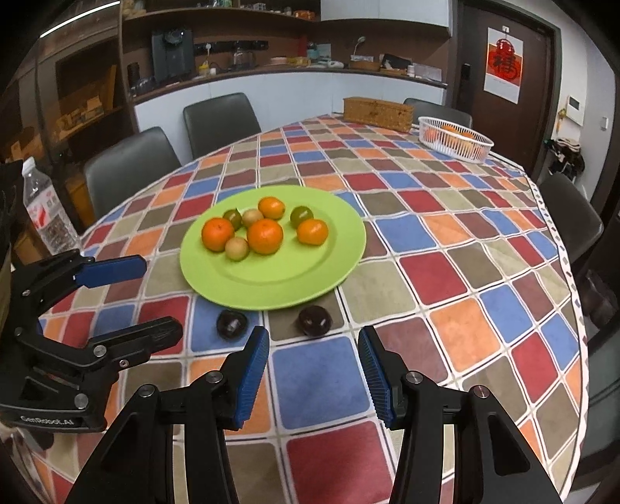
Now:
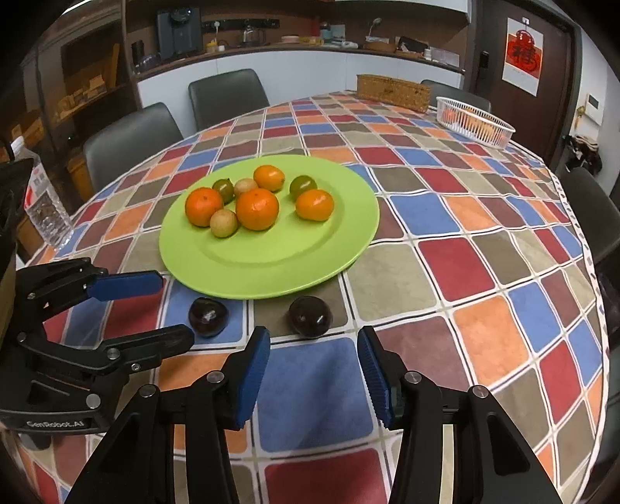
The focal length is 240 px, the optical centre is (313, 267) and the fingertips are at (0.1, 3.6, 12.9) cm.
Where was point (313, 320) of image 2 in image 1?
[318, 323]
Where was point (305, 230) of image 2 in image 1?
[305, 252]
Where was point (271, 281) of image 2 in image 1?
[281, 295]
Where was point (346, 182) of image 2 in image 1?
[337, 210]
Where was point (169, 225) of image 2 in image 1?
[187, 249]
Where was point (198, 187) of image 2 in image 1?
[210, 216]
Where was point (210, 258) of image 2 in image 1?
[227, 278]
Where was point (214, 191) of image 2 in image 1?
[226, 221]
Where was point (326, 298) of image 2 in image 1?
[327, 306]
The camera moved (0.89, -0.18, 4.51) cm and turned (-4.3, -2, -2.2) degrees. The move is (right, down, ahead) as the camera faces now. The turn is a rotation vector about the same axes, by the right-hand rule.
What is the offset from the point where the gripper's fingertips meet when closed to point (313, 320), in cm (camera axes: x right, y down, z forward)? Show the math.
Same point in image 1: (318, 323)
Lens distortion: small
With the camera's turn undone = (318, 323) rotated by (4.3, 2, 2.2) degrees = (324, 305)
Disparity in y = 305 - 320 = -15 px
Pixels from centre = 305 - 267 = 38 px
Depth = (focal length × move down - pixels from centre × move ahead) / disparity = (240 × (-0.18) - 38 × 4.51) / (-15) = (-43.2 - 171.38) / (-15) = -214.58 / (-15) = 14.3 cm
Right of the camera = (x - centre x) × depth / focal length = (313 - 313) × 14.3 / 240 = 0.0 cm
Down from the camera = (y - centre y) × depth / focal length = (320 - 267) × 14.3 / 240 = 3.2 cm
Offset = (right, down, depth) - fingertips = (0.0, 3.2, 14.3) - (0.1, 3.6, 12.9) = (-0.1, -0.4, 1.4) cm
If I closed now, would that point be between the fingertips? maybe
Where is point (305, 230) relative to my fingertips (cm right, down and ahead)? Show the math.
Same point in image 1: (305, 252)
Lens distortion: small
With the camera's turn undone = (305, 252) rotated by (4.3, 2, 2.2) degrees = (314, 234)
Disparity in x = 314 - 305 = 9 px, too small to triangulate
Depth ≈ 21.3 cm
Right of the camera = (x - centre x) × depth / focal length = (305 - 313) × 21.3 / 240 = -0.7 cm
Down from the camera = (y - centre y) × depth / focal length = (230 - 267) × 21.3 / 240 = -3.3 cm
Offset = (right, down, depth) - fingertips = (-0.7, -3.3, 21.3) - (0.1, 3.6, 12.9) = (-0.8, -6.9, 8.4) cm
If I closed now, would that point be between the fingertips? no
